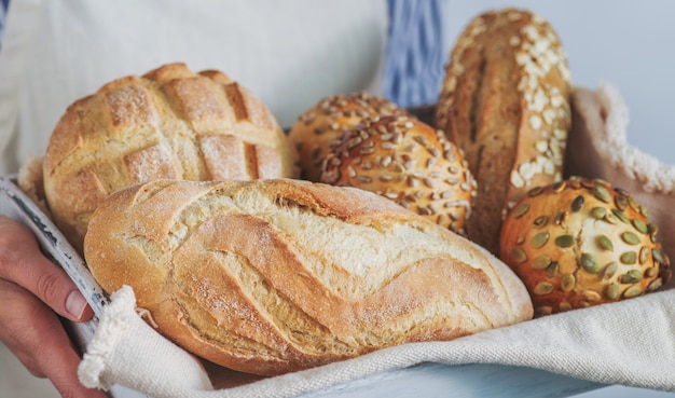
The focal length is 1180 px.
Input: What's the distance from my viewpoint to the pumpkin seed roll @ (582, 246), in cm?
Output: 67.1
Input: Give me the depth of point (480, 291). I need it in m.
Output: 0.641
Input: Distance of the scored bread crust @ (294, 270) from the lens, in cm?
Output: 60.3
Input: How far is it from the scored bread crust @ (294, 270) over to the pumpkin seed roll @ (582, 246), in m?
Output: 0.174
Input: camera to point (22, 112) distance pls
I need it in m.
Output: 0.881
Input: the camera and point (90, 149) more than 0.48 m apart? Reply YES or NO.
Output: YES
